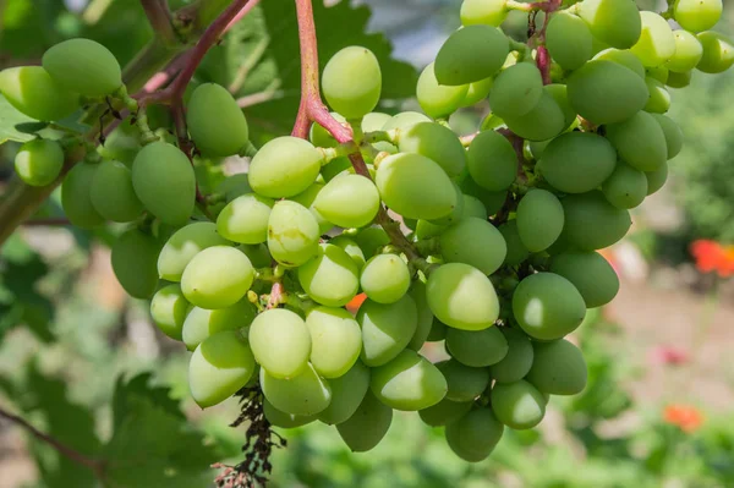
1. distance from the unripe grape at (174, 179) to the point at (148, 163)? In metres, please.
0.008 metres
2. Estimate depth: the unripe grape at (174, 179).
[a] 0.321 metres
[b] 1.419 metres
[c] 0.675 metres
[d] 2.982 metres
a
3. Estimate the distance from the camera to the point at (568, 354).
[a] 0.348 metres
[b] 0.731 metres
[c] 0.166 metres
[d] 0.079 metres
a
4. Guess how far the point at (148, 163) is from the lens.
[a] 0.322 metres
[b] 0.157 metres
a
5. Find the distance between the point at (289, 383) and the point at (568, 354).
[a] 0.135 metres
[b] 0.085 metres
b
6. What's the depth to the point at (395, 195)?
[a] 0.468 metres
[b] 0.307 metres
b
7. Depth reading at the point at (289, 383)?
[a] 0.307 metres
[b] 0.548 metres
a
